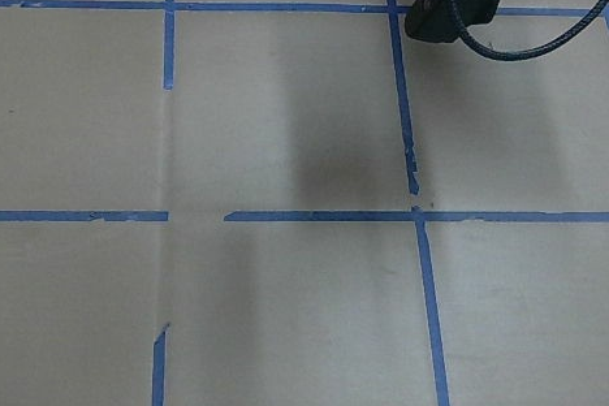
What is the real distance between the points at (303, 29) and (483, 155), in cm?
22.5
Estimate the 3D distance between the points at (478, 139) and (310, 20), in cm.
21.4
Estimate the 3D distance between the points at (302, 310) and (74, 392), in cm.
20.9
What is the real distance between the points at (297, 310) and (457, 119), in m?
0.258
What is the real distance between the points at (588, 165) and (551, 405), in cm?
24.2
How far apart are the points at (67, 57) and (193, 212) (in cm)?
21.6
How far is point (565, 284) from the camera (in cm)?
83.7
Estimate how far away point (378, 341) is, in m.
0.802
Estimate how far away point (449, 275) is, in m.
0.836
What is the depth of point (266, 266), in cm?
83.2
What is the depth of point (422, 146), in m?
0.899
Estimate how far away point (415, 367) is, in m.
0.793
